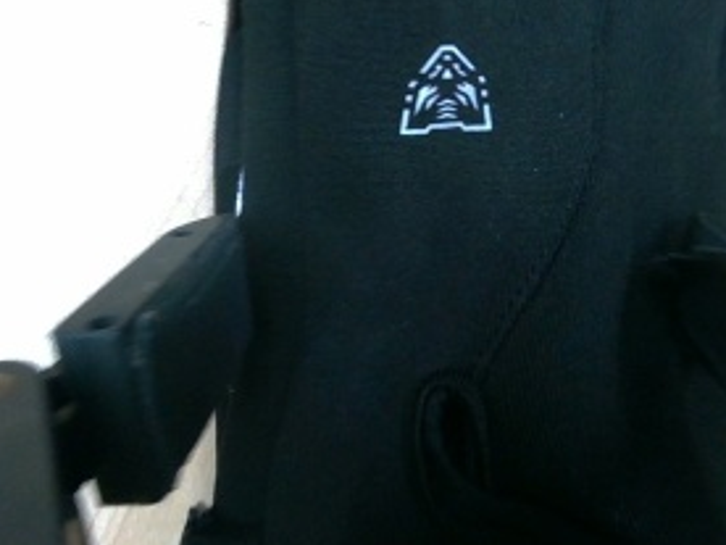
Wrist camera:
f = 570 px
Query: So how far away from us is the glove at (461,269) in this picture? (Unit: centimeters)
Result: 9.0
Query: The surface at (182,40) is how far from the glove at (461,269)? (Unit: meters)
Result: 0.067
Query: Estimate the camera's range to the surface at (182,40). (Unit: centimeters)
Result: 10.8
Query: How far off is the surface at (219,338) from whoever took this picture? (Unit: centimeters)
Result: 8.0
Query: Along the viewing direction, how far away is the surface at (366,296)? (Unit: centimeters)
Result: 9.1
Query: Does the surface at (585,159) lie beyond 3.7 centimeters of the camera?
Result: Yes.
